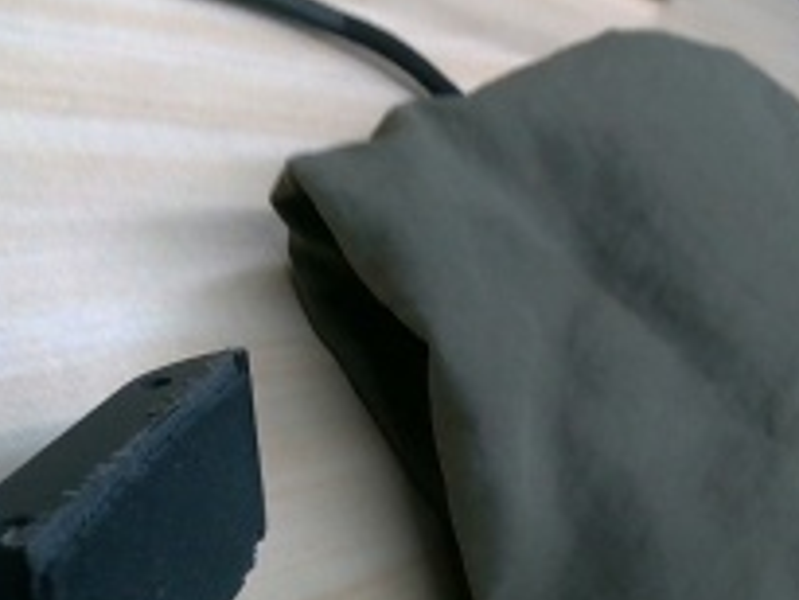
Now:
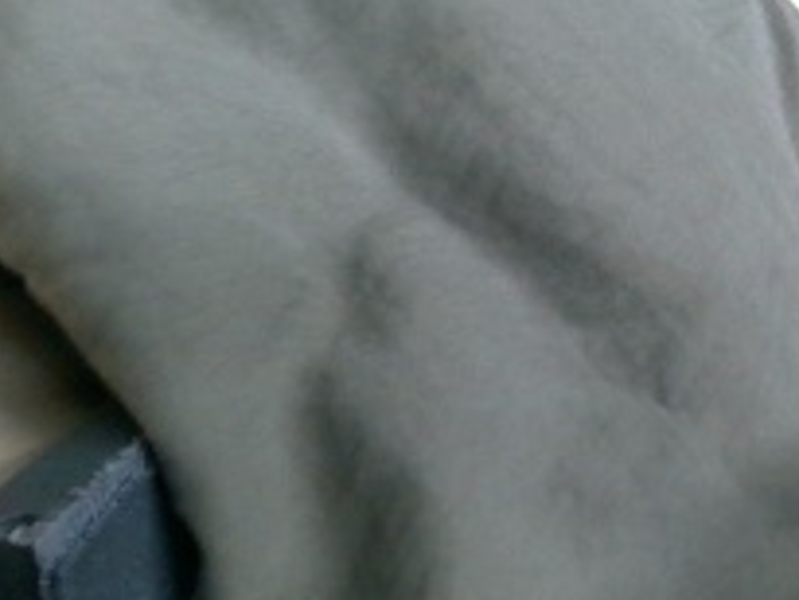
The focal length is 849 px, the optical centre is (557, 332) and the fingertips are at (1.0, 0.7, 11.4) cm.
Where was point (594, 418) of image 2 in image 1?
[727, 444]
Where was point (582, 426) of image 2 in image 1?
[720, 448]
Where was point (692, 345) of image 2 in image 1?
[788, 399]
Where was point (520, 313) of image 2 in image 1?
[677, 373]
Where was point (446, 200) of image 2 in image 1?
[625, 294]
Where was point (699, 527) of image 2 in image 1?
[797, 520]
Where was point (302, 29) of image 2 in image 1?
[534, 175]
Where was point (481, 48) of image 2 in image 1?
[650, 194]
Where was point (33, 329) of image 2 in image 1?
[351, 363]
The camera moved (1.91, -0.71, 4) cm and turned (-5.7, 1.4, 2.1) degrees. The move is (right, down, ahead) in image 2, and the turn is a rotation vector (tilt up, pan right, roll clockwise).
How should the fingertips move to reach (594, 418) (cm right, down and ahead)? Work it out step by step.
In image 1: (727, 444)
Lens distortion: small
Without the rotation = (727, 444) rotated by (5.7, -1.4, -2.1) degrees = (707, 353)
Shift in x = 707 - 594 = 113 px
Pixels from centre = 707 - 557 = 150 px
Depth = (focal length * move right - pixels from centre * move ahead) / shift = (849 * 1.91 - 150 * 4) / 113 = (1621.59 - 600) / 113 = 1021.59 / 113 = 9.0 cm
Right of the camera = (x - centre x) * depth / focal length = (594 - 557) * 9.0 / 849 = 0.4 cm
Down from the camera = (y - centre y) * depth / focal length = (418 - 332) * 9.0 / 849 = 0.9 cm
From the fingertips = (right, down, depth) - fingertips = (0.4, 0.9, 9.0) - (1.0, 0.7, 11.4) = (-0.6, 0.2, -2.4) cm
Between the fingers? yes
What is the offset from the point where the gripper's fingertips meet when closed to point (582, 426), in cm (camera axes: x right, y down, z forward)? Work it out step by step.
In image 1: (720, 448)
Lens distortion: small
Without the rotation = (720, 448) rotated by (5.7, -1.4, -2.1) degrees = (700, 357)
Shift in x = 700 - 582 = 118 px
Pixels from centre = 700 - 557 = 143 px
Depth = (focal length * move right - pixels from centre * move ahead) / shift = (849 * 1.91 - 143 * 4) / 118 = (1621.59 - 572) / 118 = 1049.59 / 118 = 8.9 cm
Right of the camera = (x - centre x) * depth / focal length = (582 - 557) * 8.9 / 849 = 0.3 cm
Down from the camera = (y - centre y) * depth / focal length = (426 - 332) * 8.9 / 849 = 1.0 cm
From the fingertips = (right, down, depth) - fingertips = (0.3, 1.0, 8.9) - (1.0, 0.7, 11.4) = (-0.7, 0.3, -2.5) cm
Between the fingers? yes
